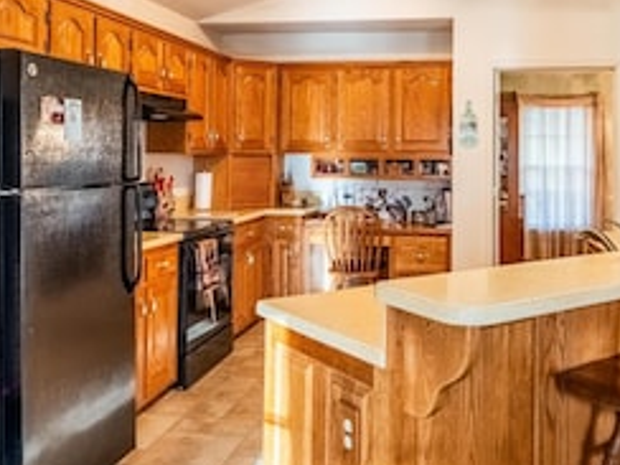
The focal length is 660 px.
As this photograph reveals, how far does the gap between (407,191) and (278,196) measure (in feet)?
3.81

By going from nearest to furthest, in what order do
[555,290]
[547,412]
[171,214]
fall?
[555,290] < [547,412] < [171,214]

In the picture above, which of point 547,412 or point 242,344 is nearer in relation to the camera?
point 547,412

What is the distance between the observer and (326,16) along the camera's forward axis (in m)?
5.06

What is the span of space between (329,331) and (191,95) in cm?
363

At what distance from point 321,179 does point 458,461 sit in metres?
4.51

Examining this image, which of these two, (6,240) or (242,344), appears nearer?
(6,240)

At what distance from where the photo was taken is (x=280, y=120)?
5.87m

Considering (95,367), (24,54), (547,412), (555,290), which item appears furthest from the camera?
(95,367)

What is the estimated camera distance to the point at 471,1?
193 inches

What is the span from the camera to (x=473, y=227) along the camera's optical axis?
16.8 feet

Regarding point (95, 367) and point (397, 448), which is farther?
point (95, 367)

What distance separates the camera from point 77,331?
2.73 m

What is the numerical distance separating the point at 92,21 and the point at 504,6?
303 centimetres

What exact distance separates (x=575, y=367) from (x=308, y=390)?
0.72 m

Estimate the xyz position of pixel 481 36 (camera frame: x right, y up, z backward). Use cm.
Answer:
(137, 156, -493)

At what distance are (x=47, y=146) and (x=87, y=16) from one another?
4.86 feet

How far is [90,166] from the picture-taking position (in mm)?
2753

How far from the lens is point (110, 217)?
2906mm

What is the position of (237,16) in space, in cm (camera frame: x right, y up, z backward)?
(-56, 176, -521)

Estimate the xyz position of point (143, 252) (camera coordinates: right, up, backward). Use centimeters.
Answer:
(-81, -8, -349)

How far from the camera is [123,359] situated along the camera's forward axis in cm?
305

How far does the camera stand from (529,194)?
6.63 metres
